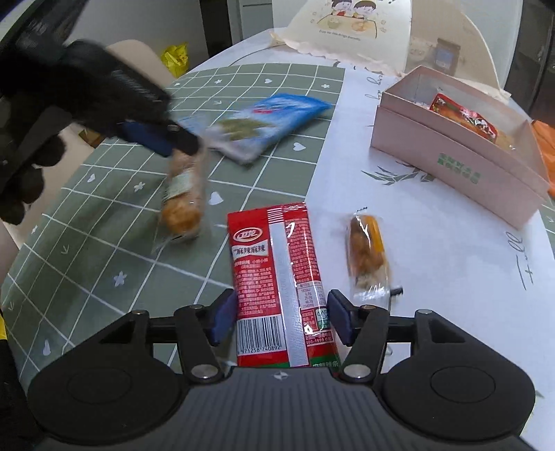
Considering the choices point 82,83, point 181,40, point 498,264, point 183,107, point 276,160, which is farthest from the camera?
point 181,40

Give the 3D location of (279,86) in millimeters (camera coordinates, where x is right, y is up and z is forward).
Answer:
(-2, 235, 362)

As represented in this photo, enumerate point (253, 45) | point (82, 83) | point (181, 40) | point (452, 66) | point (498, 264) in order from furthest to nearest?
point (181, 40) → point (253, 45) → point (452, 66) → point (498, 264) → point (82, 83)

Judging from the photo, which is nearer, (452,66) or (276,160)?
(276,160)

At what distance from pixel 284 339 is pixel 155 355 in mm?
84

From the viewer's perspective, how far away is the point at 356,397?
1.85 inches

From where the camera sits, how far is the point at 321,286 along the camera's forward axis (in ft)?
0.515

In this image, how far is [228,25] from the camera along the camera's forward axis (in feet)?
8.686

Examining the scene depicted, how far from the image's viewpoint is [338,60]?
456 millimetres

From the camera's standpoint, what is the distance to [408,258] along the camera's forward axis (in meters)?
0.175

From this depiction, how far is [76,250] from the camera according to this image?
19.3 centimetres

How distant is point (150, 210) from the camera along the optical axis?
0.714 feet

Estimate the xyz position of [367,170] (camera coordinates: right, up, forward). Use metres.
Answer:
(0.082, 0.062, 0.232)

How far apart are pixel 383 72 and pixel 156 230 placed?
1.569 feet

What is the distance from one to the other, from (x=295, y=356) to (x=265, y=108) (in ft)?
0.876

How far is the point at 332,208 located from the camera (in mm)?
206

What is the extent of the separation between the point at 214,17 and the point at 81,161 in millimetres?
2974

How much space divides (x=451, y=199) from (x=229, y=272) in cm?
21.0

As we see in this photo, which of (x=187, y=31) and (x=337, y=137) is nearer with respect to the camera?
(x=337, y=137)

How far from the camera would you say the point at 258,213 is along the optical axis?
190mm

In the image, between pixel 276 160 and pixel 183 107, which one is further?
pixel 183 107

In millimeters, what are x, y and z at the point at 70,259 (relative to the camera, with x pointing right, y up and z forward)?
(-202, -23, 188)

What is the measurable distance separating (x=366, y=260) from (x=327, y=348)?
6.4 cm
